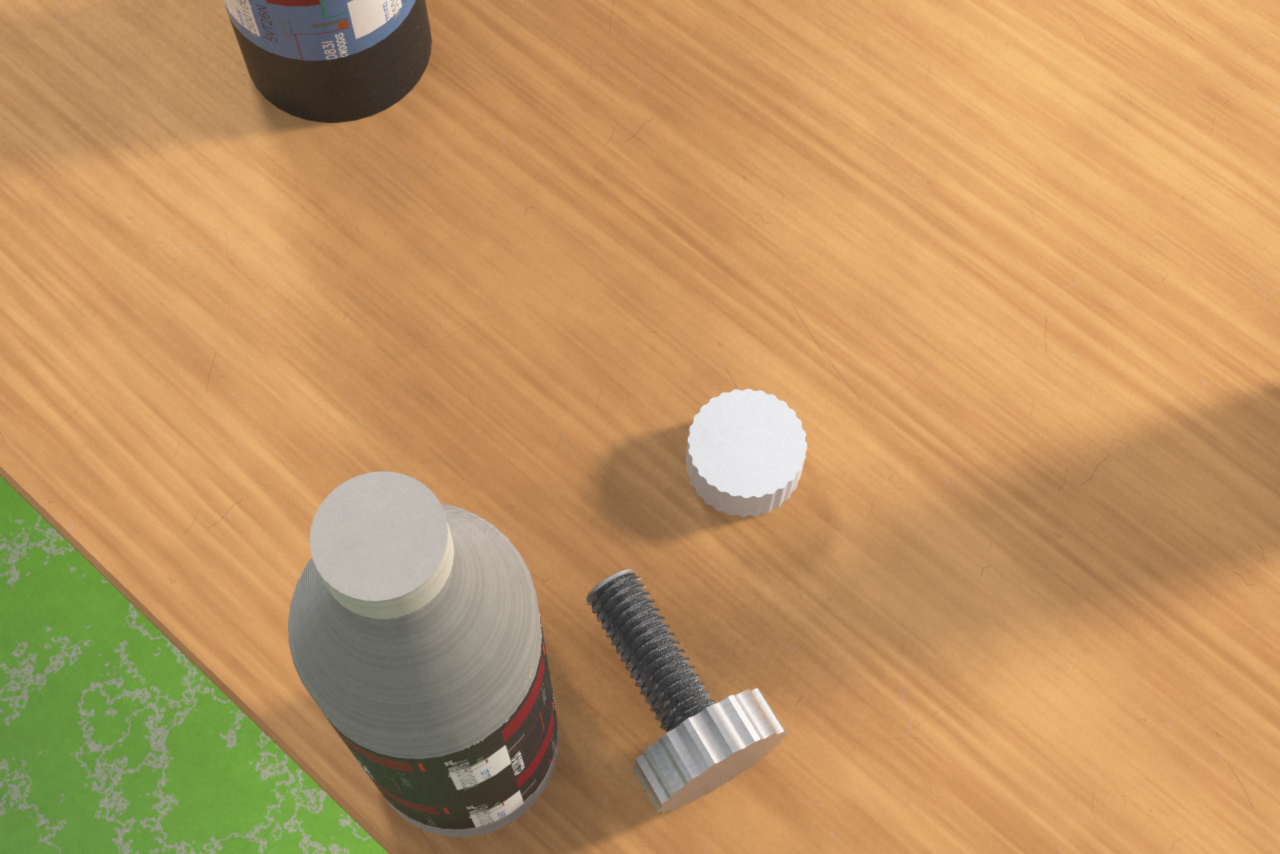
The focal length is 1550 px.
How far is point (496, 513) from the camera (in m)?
0.553
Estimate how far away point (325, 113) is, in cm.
61.5
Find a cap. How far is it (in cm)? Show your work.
Location: (745, 452)
Endpoints: (740, 515), (752, 390)
Span in pixels = √((752 − 740)² + (515 − 390)²) = 126 px
Real span ≈ 4.5 cm
Distance from the camera = focal length × real span / span in pixels = 1550 × 4.5 / 126 = 55.4 cm
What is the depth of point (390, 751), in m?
0.393
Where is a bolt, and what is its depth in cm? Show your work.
Location: (680, 702)
Endpoints: (605, 578), (727, 781)
Span in pixels = √((727 − 605)² + (781 − 578)²) = 237 px
Real span ≈ 7.6 cm
Distance from the camera = focal length × real span / span in pixels = 1550 × 7.6 / 237 = 49.7 cm
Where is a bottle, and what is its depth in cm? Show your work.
Location: (426, 654)
Endpoints: (330, 723), (530, 577)
Span in pixels = √((530 − 330)² + (723 − 577)²) = 248 px
Real span ≈ 6.1 cm
Distance from the camera = focal length × real span / span in pixels = 1550 × 6.1 / 248 = 38.1 cm
